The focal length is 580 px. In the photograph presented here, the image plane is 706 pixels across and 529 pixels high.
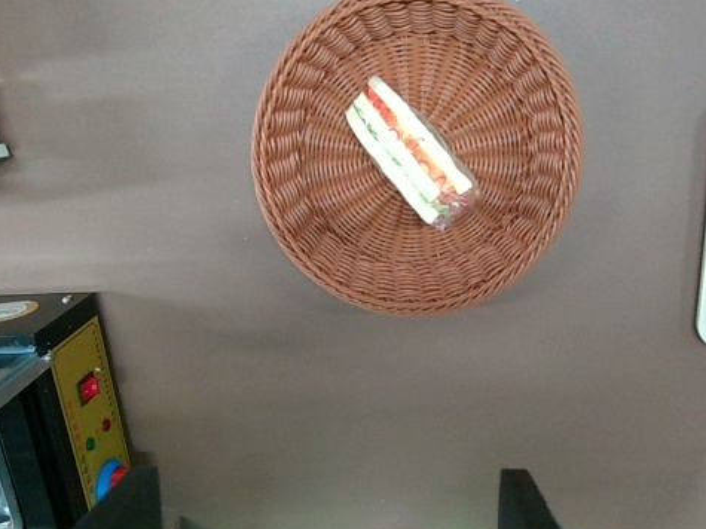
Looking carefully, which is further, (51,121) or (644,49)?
(51,121)

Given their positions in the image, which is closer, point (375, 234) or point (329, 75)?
point (329, 75)

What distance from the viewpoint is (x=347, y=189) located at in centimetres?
57.3

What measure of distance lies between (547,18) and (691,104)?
161 millimetres

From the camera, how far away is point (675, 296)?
1.934ft

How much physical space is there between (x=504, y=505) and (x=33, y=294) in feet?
2.056

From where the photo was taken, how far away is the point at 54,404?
54.8cm

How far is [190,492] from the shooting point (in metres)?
0.704

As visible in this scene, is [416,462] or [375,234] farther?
[416,462]

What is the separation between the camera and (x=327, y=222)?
58.1cm

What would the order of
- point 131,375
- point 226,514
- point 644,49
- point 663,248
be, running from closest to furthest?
1. point 644,49
2. point 663,248
3. point 131,375
4. point 226,514

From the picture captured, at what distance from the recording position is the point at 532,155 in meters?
0.542

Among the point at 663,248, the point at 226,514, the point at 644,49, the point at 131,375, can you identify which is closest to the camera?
the point at 644,49

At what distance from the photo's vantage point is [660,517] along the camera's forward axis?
26.37 inches

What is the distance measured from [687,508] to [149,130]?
2.445 ft

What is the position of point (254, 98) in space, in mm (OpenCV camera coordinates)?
(-93, -158, 565)

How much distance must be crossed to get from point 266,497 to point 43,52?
53.7 centimetres

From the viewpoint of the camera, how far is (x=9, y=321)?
0.559 metres

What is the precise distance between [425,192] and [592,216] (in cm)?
22.0

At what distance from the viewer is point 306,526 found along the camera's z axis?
70.8 centimetres

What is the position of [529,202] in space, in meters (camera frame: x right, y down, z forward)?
(0.169, -0.058, 0.545)

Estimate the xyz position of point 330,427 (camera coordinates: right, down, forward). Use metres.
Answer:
(-0.025, 0.190, 0.664)

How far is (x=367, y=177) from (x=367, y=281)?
0.102m
